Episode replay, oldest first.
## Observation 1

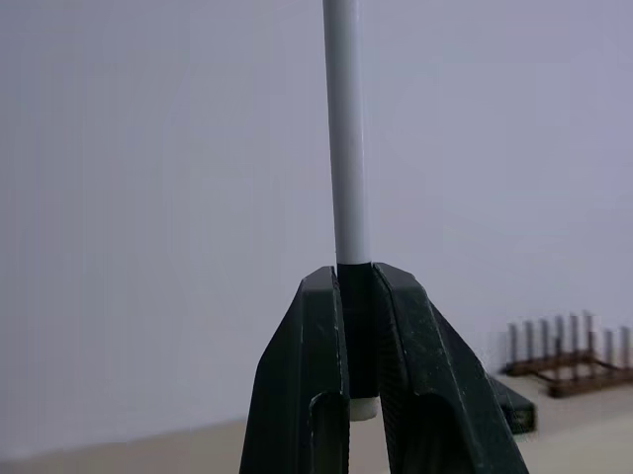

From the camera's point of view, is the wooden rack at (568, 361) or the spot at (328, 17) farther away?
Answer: The wooden rack at (568, 361).
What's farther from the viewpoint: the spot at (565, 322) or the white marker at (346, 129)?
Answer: The spot at (565, 322).
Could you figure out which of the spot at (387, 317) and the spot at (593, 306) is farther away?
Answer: The spot at (593, 306).
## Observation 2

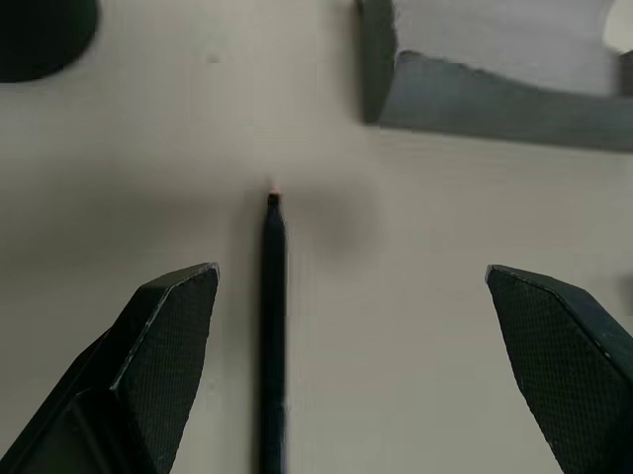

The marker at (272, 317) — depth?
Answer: ~13.7 cm.
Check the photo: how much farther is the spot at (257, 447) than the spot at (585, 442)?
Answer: ~6.3 cm.
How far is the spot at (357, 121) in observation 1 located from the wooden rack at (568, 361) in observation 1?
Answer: ~84.5 cm.
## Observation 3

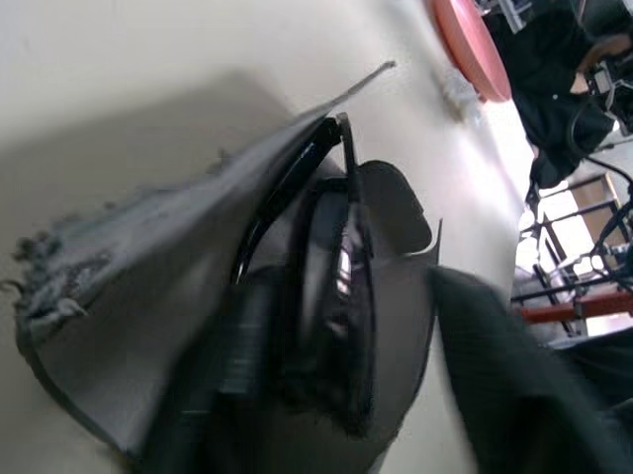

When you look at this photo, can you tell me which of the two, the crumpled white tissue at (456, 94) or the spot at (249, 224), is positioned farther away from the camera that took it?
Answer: The crumpled white tissue at (456, 94).
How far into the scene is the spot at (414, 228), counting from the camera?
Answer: ~21.5 cm.
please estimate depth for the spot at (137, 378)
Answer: ~9.2 cm.
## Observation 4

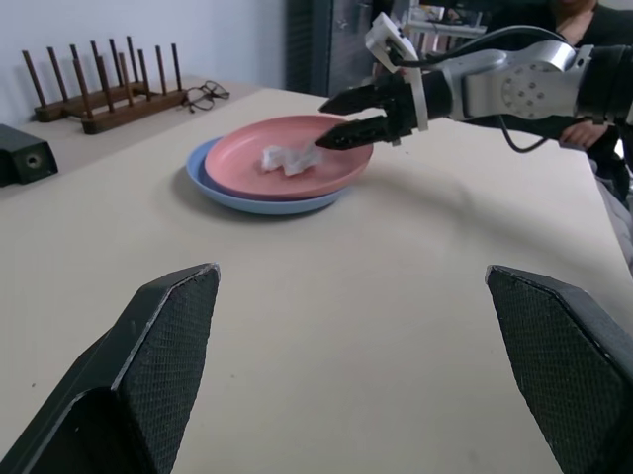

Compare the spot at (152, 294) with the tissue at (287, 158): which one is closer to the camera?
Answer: The spot at (152, 294).
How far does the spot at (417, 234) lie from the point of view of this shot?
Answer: ~37.8 cm.
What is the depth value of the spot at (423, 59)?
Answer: ~36.6 cm.
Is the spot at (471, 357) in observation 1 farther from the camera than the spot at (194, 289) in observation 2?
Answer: No.
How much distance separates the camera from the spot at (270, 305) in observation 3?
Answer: ~8.4 cm.
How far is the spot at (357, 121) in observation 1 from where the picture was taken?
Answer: ~9.1 cm.
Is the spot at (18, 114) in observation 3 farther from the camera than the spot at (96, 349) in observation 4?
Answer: Yes.
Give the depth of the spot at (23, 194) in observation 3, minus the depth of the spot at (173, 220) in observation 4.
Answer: -28.7 cm.
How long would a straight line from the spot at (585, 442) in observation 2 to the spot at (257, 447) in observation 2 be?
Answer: ~9.7 cm.
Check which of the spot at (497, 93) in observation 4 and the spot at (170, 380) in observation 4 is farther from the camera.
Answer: The spot at (497, 93) in observation 4.
